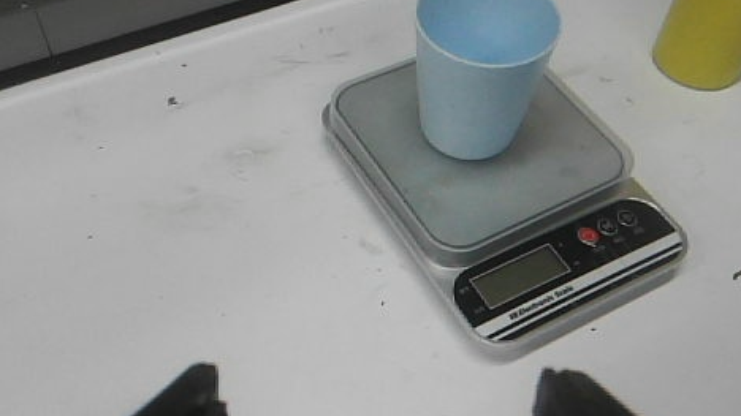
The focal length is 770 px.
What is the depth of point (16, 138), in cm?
49.2
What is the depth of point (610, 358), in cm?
42.0
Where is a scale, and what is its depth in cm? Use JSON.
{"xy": [537, 238], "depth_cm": 43.7}
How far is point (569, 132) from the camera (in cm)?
46.9
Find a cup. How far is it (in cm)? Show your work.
Position in the image: (488, 26)
Endpoints: (417, 65), (545, 65)
Span in the image = 545 - 417 = 128 px
Real span: about 6.6 cm
Distance from the camera = focal length * real span / span in the image = 770 * 6.6 / 128 = 39.7 cm
